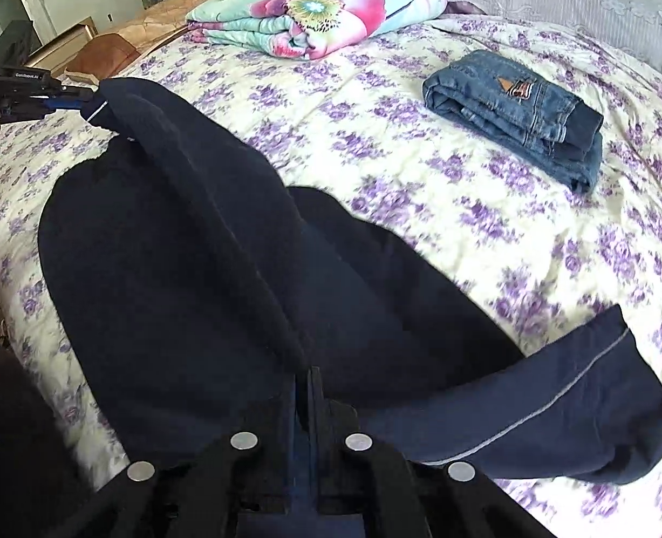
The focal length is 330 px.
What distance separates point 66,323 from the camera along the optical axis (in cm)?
23.3

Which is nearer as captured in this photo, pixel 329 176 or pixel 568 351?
pixel 568 351

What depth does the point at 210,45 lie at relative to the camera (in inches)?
22.45

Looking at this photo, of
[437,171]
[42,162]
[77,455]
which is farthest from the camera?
[42,162]

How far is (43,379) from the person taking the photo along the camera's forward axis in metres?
0.218

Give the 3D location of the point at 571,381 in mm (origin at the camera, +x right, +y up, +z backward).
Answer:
(178, -77, -184)

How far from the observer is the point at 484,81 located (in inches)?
13.51

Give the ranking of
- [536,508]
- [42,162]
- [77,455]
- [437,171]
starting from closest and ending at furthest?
[536,508] → [77,455] → [437,171] → [42,162]

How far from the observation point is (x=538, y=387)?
182 millimetres

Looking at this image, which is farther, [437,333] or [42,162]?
[42,162]

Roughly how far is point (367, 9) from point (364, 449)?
60.7cm

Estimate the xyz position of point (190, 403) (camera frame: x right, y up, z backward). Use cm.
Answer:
(-9.6, -9.2, -20.0)

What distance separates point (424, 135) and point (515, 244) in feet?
0.549

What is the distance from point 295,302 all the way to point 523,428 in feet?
0.589

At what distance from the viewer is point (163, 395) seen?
0.665ft

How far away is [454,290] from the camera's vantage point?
24.3cm

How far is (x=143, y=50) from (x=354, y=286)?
78.8cm

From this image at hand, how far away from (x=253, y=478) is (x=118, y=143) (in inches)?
16.99

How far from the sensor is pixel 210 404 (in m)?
0.199

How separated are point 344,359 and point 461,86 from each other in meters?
0.344

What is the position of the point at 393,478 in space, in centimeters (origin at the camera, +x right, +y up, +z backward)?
(1.4, -4.4, -6.0)

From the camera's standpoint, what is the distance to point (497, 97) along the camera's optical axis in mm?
320
